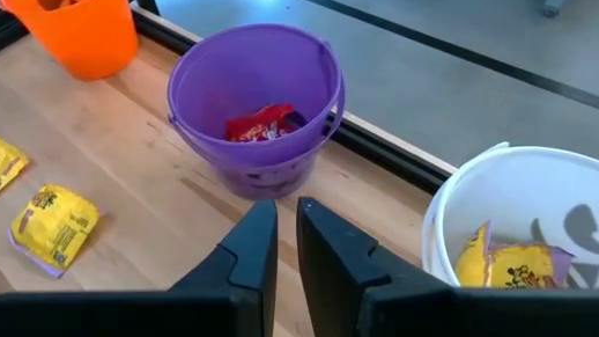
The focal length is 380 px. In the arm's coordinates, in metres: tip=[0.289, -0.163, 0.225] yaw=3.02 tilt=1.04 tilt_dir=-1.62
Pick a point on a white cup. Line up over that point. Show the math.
White cup: pixel (525, 218)
Spot straight below the gripper: below the picture
Gap right in the picture ≈ 0.182 m
Gap up in the picture ≈ 0.088 m
Picture right, in the arm's axes = (cos(yaw), sin(yaw)) = (cos(3.02), sin(3.02)) = (-0.993, 0.121)
Picture up, in the arm's axes = (-sin(yaw), cos(yaw)) = (-0.121, -0.993)
Move = gap right × picture right + gap up × picture up = 0.182 × (-0.993, 0.121) + 0.088 × (-0.121, -0.993) = (-0.191, -0.065) m
Target = tip + move = (0.289, -0.163) + (-0.191, -0.065) = (0.098, -0.228) m
Distance to move = √((-0.191)² + (-0.065)²) = 0.202 m
Lined up to begin with (within 0.02 m)? 0.202 ≥ 0.02, so no
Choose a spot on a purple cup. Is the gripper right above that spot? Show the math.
Purple cup: pixel (253, 102)
Spot straight below the gripper: below the picture
Gap right in the picture ≈ -0.035 m
Gap up in the picture ≈ 0.247 m
Picture right, in the arm's axes = (cos(yaw), sin(yaw)) = (cos(3.02), sin(3.02)) = (-0.993, 0.121)
Picture up, in the arm's axes = (-sin(yaw), cos(yaw)) = (-0.121, -0.993)
Move = gap right × picture right + gap up × picture up = -0.035 × (-0.993, 0.121) + 0.247 × (-0.121, -0.993) = (0.005, -0.250) m
Target = tip + move = (0.289, -0.163) + (0.005, -0.250) = (0.294, -0.413) m
Distance to move = √(0.005² + (-0.250)²) = 0.250 m
Lined up (within 0.02 m)? 0.250 ≥ 0.02, so no
